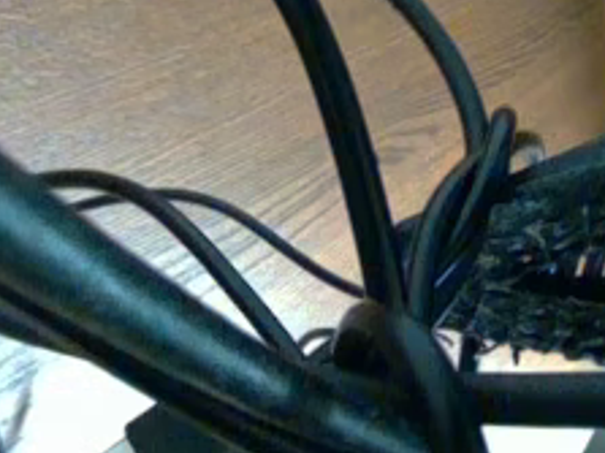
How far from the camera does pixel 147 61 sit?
0.37 meters

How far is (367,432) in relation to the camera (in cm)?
8.7

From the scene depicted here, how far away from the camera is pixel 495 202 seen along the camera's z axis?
11.8 cm

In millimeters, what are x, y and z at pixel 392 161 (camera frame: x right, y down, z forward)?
(54, -38, 524)

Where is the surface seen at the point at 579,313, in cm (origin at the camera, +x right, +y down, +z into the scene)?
(4.2, 1.3, 13.0)

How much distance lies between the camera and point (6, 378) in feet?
1.06

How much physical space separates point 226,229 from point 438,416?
33.3 cm

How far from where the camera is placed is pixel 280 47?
0.44 meters

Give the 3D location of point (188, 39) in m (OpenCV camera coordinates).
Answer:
(-0.048, -0.080, 0.392)

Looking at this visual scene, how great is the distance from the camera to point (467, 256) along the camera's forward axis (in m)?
0.12

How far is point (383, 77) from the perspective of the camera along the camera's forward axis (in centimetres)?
51.5

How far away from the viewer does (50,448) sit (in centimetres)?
33.7

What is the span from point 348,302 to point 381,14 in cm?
16.7

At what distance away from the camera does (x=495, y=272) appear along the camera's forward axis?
0.407 ft
